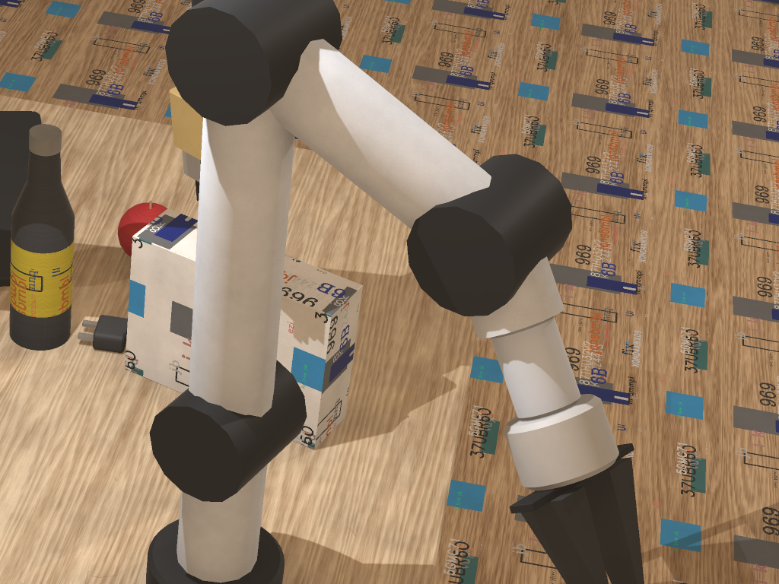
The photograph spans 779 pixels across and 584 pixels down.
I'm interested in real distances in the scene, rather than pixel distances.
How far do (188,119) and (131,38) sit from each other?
2173mm

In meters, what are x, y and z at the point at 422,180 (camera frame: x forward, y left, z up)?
(1.439, -0.024, 0.080)

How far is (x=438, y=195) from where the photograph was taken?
144.3 cm

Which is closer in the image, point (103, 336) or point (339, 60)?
point (339, 60)

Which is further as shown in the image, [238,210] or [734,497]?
[734,497]

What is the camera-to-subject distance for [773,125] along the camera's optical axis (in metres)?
3.83

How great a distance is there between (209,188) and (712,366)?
1.80m

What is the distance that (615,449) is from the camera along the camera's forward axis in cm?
148.9

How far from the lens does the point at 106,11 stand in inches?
153.31

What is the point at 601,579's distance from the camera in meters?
1.49

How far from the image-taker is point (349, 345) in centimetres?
188.3

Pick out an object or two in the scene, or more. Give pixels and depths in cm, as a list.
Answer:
- bottle [42, 249]: 190.8 cm

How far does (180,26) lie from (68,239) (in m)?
0.56

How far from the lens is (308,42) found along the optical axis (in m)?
1.42

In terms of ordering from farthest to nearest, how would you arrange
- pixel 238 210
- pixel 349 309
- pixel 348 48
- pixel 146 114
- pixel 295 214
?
pixel 348 48 → pixel 146 114 → pixel 295 214 → pixel 349 309 → pixel 238 210

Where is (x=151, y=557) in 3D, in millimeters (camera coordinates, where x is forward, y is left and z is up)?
(1699, 201, -225)

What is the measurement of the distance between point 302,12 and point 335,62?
0.04 meters

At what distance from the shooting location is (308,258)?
7.113 feet
